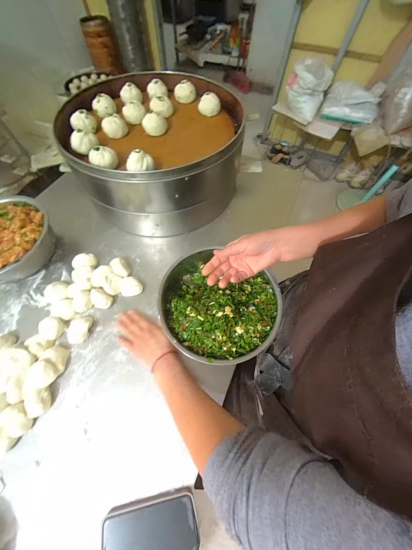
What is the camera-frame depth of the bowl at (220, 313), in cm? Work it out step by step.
Edge pixels: (157, 306), (282, 306)
Physical size across the line of sight ≈ 28.0 cm
Size in pixels = 282 - 157 = 125 px
Focal length ≈ 200 px
Distance from the camera = focal length * physical size / size in pixels = 200 * 28.0 / 125 = 44.8 cm
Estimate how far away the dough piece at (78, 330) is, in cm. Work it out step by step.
Edge pixels: (80, 316), (80, 344)
Physical size across the line of sight ≈ 6.3 cm
Size in pixels = 344 - 316 = 28 px
Distance from the camera = focal length * physical size / size in pixels = 200 * 6.3 / 28 = 45.0 cm
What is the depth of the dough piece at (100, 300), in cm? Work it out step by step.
Edge pixels: (90, 298), (113, 298)
Physical size across the line of sight ≈ 5.7 cm
Size in pixels = 113 - 90 = 23 px
Distance from the camera = focal length * physical size / size in pixels = 200 * 5.7 / 23 = 49.6 cm
